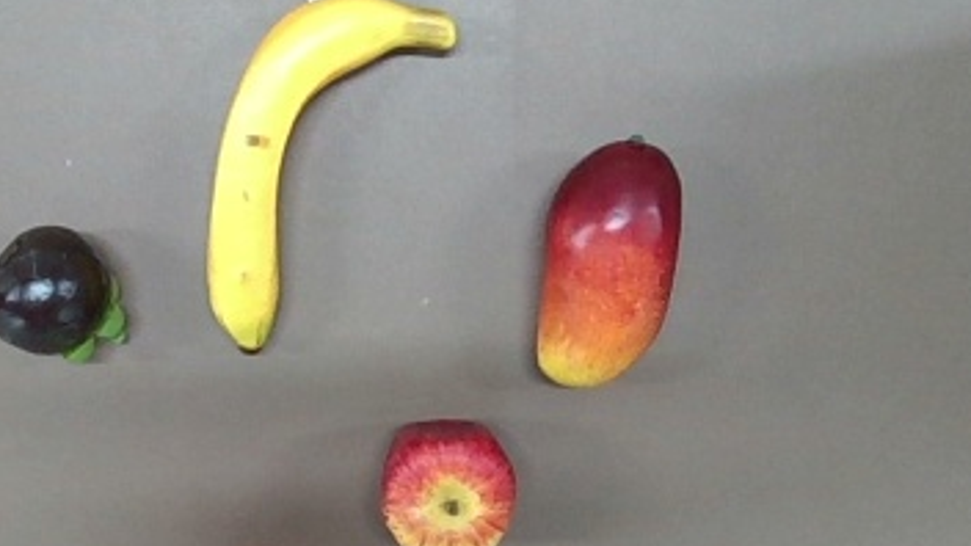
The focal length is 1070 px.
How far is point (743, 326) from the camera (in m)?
0.551
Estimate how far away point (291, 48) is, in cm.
50.4
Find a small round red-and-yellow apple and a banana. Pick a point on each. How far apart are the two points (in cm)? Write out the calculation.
Small round red-and-yellow apple: pixel (451, 475), depth ~ 50.1 cm
Banana: pixel (346, 28), depth ~ 50.5 cm
Gap in the image plane ~ 21.6 cm
Depth gap = 50.5 - 50.1 = 0.4 cm
Distance = sqrt(gap in the image plane**2 + depth gap**2) = sqrt(21.6**2 + 0.4**2) = 21.6 cm
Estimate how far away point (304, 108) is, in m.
0.538
